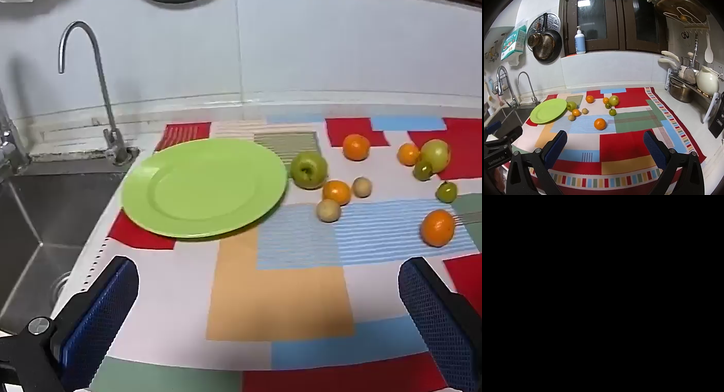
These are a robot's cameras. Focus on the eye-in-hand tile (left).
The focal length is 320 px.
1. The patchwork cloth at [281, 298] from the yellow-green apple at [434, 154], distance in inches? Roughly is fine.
about 12 inches
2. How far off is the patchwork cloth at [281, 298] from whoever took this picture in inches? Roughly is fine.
about 11 inches
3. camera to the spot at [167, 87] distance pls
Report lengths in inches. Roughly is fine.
about 22 inches
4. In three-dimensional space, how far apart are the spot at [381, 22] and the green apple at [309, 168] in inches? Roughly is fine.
about 12 inches
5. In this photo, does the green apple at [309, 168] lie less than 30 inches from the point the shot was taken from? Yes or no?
yes
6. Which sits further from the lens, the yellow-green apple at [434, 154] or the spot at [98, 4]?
the spot at [98, 4]
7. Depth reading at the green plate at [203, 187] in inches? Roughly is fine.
about 17 inches
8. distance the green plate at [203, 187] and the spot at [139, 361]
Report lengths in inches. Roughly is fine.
about 10 inches
